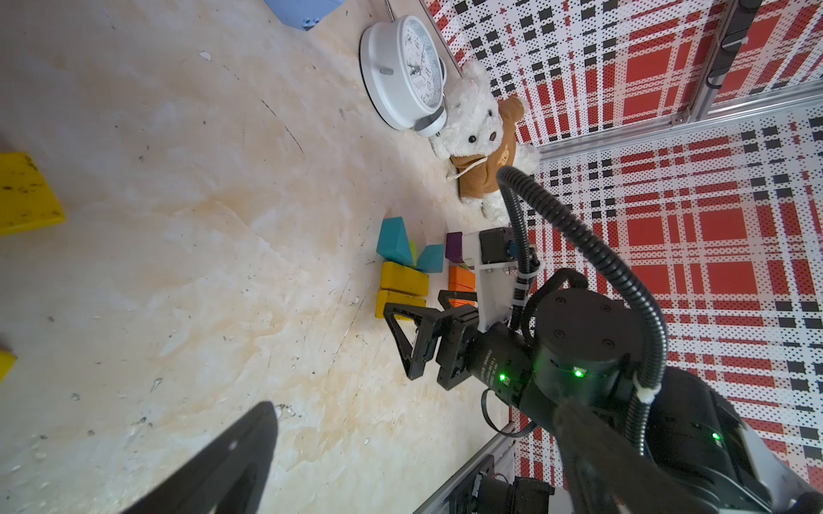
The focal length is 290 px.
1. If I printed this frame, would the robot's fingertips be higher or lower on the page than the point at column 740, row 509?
Higher.
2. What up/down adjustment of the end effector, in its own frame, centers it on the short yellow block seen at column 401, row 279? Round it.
Down 10 cm.
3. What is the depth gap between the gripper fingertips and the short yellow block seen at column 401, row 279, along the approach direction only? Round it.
Around 24 cm.
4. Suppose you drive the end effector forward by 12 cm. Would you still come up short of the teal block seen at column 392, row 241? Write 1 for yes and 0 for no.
1
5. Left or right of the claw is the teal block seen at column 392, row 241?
Left.
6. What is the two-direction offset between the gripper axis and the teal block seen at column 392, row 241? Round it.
Left 3 cm and down 5 cm.
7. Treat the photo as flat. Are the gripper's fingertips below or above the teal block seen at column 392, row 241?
Below.
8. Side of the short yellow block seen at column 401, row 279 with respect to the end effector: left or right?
Left.
